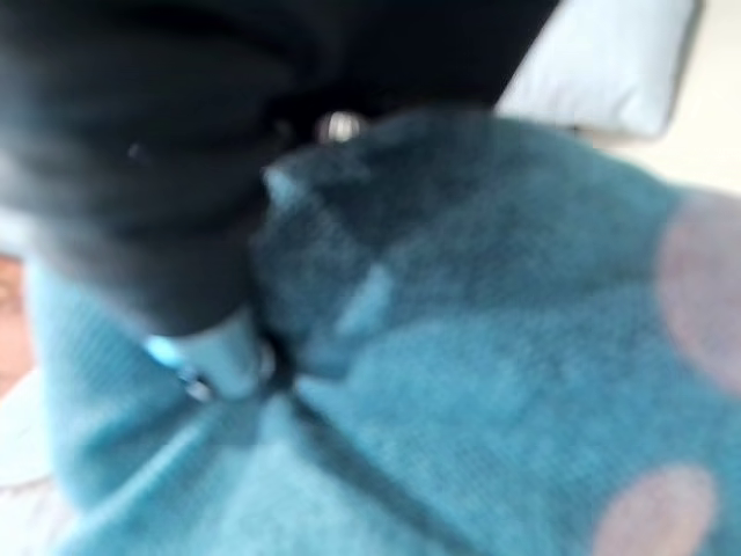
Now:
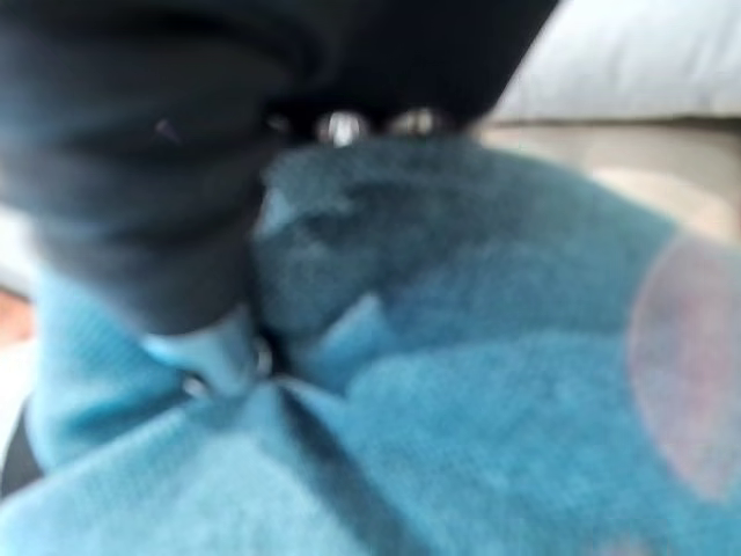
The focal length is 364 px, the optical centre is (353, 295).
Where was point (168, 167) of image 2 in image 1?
on the gripper
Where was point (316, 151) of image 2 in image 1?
moved
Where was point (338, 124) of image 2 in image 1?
moved
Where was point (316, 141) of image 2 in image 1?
on the gripper
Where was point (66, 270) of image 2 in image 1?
on the gripper
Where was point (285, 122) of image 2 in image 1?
on the gripper
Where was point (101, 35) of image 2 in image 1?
on the gripper
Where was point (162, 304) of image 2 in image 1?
on the gripper
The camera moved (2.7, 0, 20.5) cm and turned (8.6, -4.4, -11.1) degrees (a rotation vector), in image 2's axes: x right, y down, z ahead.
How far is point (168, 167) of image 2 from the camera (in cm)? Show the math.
In image 1: it moves with the camera, so can't triangulate
Depth ≈ 5.0 cm
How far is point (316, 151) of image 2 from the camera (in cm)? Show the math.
In image 1: it moved, so can't triangulate
Depth ≈ 8.3 cm
